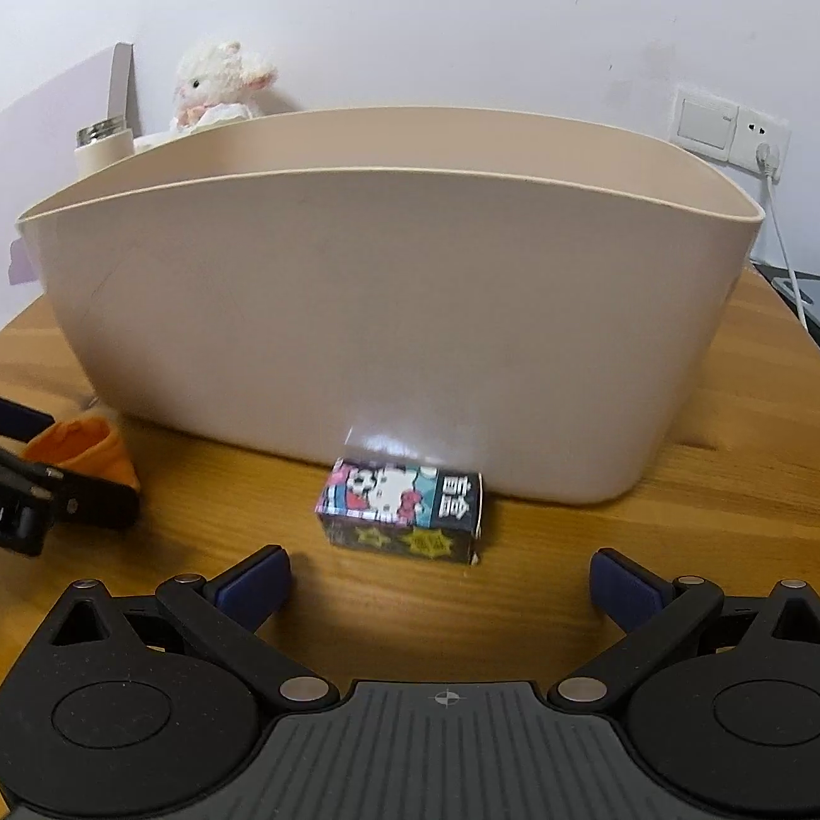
Is the white plush toy most distant from the right or left edge of the photo?
a) left
b) right
b) right
If we cropped this photo down to only its left half, would the white plush toy still be in it?
a) yes
b) no
a) yes
